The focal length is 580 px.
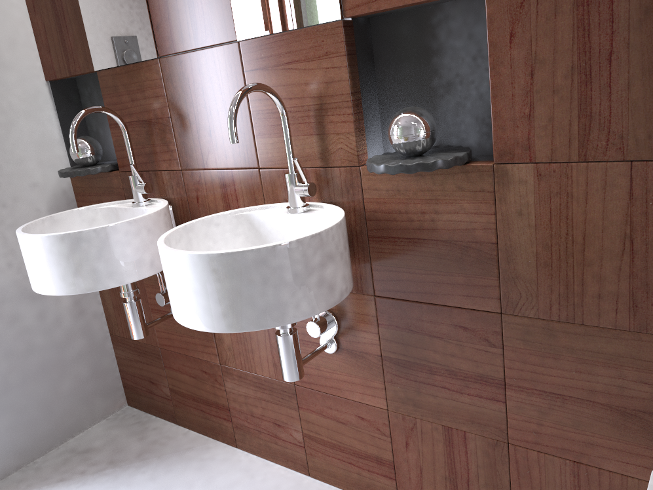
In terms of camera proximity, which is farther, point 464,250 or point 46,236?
point 46,236

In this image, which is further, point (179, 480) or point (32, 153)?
point (32, 153)

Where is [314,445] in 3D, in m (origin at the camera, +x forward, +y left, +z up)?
(1.72, 0.04, -0.59)

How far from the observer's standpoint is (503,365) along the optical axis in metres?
1.26

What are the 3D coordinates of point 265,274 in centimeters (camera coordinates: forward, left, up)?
(111, 12, -6)

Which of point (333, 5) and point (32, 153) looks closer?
point (333, 5)

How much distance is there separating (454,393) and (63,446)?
5.00ft

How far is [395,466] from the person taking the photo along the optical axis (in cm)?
154

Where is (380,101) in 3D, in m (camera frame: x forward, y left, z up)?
(1.38, -0.13, 0.34)

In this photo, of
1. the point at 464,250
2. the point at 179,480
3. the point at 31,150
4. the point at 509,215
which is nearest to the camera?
the point at 509,215

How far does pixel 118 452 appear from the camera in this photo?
80.2 inches

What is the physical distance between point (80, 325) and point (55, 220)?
1.78ft

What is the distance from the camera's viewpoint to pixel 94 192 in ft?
6.64

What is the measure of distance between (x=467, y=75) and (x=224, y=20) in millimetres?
620

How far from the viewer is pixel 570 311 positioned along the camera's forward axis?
1129mm

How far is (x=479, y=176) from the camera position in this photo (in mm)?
1159

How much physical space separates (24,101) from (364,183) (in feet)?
4.29

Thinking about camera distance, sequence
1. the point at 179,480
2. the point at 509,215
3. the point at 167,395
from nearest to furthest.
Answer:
the point at 509,215 → the point at 179,480 → the point at 167,395

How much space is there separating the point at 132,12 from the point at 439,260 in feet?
3.61

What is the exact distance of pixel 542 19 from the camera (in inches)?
39.6

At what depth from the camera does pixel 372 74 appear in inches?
53.2

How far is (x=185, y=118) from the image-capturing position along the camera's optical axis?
5.36ft

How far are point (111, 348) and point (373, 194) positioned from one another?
4.71 ft
